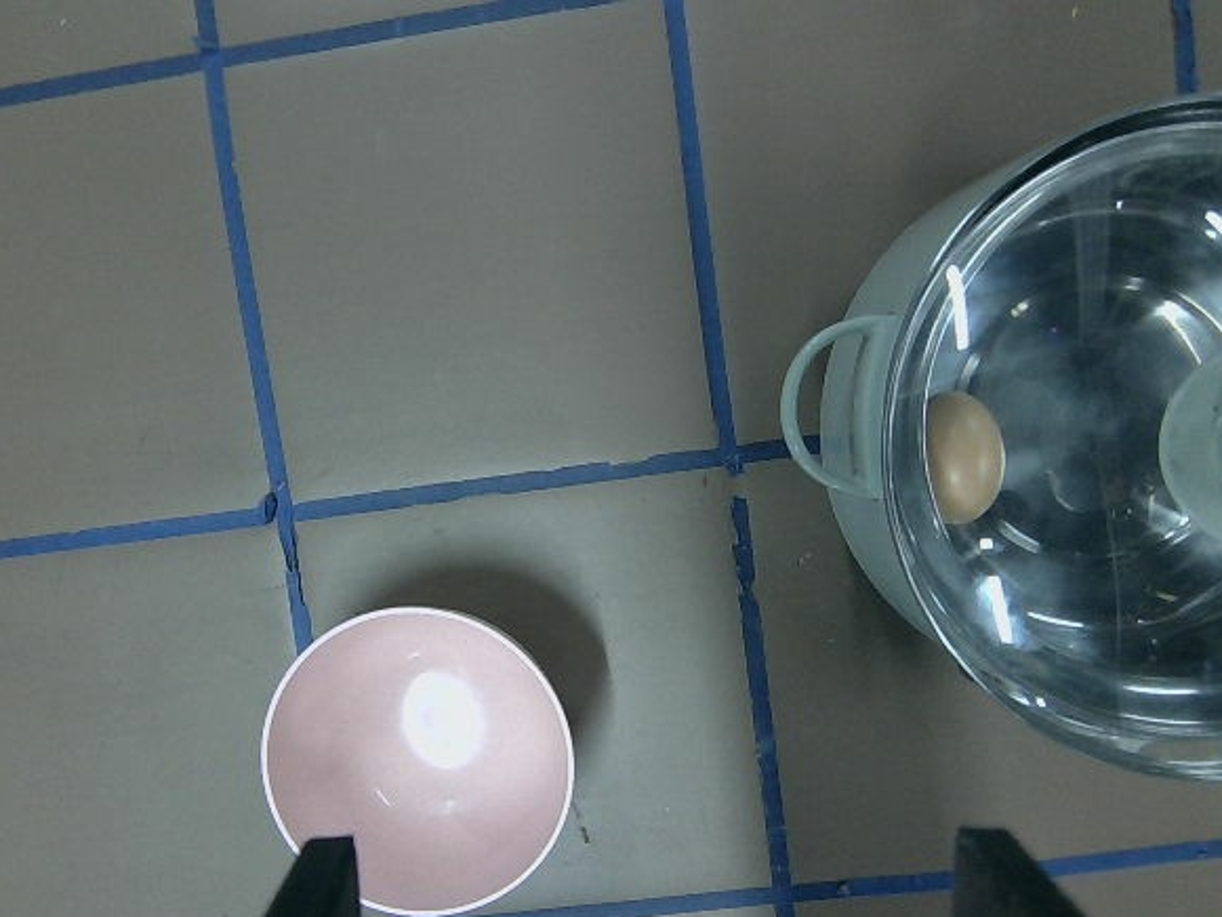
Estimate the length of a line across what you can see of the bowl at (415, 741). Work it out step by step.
Real span: about 15.0 cm
Opposite edges: (293, 663), (548, 853)
Span in pixels = sqrt((548 - 293)^2 + (853 - 663)^2) = 318 px
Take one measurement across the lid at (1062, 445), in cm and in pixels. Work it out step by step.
Real span: about 22.1 cm
Opposite edges: (1062, 148), (1062, 735)
Span in pixels = 735 - 148 = 587 px
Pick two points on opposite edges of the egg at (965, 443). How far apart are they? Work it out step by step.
Real span: about 5.6 cm
Opposite edges: (965, 394), (965, 522)
Span in pixels = 522 - 394 = 128 px
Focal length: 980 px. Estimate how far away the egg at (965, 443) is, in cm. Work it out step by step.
Distance from the camera = focal length * real span / span in pixels = 980 * 5.6 / 128 = 42.9 cm
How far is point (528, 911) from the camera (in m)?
0.536
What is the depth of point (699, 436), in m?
0.507
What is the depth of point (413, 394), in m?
0.515
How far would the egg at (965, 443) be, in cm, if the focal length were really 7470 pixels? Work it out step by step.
Distance from the camera = focal length * real span / span in pixels = 7470 * 5.6 / 128 = 326.8 cm
